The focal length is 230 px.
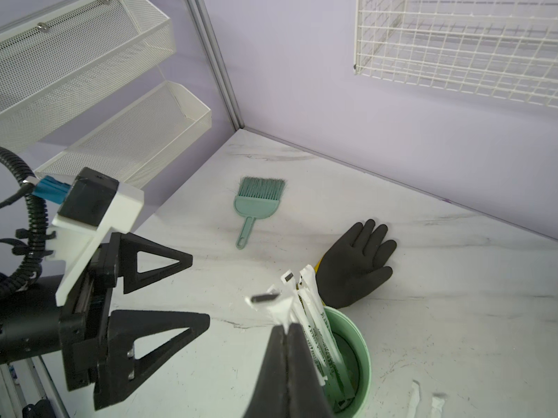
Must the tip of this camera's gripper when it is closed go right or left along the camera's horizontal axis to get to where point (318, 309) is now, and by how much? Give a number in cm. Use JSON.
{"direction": "right", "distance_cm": 4.4}

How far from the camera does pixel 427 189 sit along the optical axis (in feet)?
1.752

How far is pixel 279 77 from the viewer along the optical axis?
584 mm

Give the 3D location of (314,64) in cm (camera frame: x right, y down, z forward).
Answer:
(7.6, -29.1, 49.9)

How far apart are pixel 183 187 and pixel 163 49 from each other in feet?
1.108

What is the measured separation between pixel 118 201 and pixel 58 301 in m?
0.080

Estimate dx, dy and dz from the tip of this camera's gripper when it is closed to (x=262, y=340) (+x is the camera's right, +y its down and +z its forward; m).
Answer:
(-0.032, 0.169, 0.328)

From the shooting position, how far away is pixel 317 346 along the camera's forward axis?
29.2cm

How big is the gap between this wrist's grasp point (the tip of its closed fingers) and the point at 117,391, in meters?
0.160

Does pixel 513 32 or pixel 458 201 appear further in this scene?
pixel 458 201

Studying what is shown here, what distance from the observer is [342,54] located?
1.467 ft

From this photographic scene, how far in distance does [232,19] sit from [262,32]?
9.3cm

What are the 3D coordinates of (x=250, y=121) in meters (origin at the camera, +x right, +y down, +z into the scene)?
(-0.093, -0.272, 0.778)

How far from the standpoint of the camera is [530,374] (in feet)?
1.087

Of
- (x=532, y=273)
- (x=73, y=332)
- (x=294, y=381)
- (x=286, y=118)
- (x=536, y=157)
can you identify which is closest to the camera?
(x=294, y=381)

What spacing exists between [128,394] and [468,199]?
0.620 meters

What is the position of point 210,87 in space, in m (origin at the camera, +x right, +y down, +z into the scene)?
(-0.200, -0.333, 0.689)

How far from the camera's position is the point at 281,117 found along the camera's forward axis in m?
0.674

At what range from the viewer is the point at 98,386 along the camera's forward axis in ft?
0.560

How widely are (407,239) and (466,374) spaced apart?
213 millimetres

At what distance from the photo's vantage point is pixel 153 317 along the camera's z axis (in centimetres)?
18.3

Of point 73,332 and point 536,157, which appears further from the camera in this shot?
point 536,157

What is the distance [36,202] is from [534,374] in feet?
1.986

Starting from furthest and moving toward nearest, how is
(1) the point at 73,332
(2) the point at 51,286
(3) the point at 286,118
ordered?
(3) the point at 286,118 > (2) the point at 51,286 > (1) the point at 73,332

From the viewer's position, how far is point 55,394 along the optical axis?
44.7 cm

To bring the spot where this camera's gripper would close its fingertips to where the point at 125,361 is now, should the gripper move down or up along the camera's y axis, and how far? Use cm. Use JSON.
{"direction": "down", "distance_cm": 5.4}

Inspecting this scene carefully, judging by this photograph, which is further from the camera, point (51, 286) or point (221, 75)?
point (221, 75)
